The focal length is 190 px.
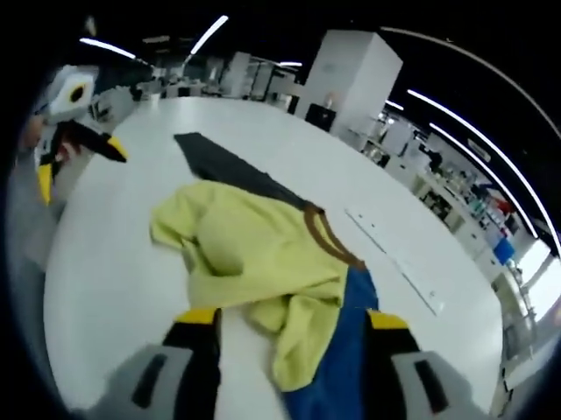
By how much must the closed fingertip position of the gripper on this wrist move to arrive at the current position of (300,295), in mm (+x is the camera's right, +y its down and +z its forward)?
(0, 14, 44)

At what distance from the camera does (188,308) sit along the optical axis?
15.2 centimetres

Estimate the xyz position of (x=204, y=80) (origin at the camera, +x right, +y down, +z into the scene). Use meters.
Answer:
(-2.441, -4.193, 3.703)

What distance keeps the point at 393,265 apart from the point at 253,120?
2.722 ft

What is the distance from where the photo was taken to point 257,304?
0.173m

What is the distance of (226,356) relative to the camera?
0.131 metres

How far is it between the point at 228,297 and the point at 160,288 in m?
0.087

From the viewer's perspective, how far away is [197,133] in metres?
0.476

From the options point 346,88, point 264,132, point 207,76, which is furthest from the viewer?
point 207,76

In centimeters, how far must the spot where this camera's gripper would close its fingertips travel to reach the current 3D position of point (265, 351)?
7.3

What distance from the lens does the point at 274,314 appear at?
167 mm

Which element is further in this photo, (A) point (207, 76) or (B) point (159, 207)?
(A) point (207, 76)

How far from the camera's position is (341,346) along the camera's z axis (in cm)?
16.5

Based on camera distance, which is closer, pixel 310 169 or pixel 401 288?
pixel 401 288

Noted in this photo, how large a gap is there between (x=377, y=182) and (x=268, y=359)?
0.673 meters

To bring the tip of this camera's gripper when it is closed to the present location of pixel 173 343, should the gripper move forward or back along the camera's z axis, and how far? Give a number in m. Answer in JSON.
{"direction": "back", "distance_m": 0.068}

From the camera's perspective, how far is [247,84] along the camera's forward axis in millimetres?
4369

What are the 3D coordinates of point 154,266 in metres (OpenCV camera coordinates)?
(-0.154, 0.048, 0.168)

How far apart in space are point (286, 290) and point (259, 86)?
631.0 cm

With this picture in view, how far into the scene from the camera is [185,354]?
0.055 meters

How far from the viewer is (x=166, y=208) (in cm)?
22.5

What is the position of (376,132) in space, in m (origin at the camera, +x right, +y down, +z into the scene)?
(1.127, -1.193, 1.966)

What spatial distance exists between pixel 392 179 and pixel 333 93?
6.547 ft

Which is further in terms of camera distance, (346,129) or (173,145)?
(346,129)

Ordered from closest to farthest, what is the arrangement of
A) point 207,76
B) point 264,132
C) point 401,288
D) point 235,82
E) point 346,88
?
point 401,288, point 264,132, point 346,88, point 207,76, point 235,82

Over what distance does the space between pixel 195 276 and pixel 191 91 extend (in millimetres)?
5511

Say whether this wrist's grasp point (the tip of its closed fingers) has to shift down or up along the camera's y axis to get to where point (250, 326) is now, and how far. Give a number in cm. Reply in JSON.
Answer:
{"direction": "down", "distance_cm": 4.4}
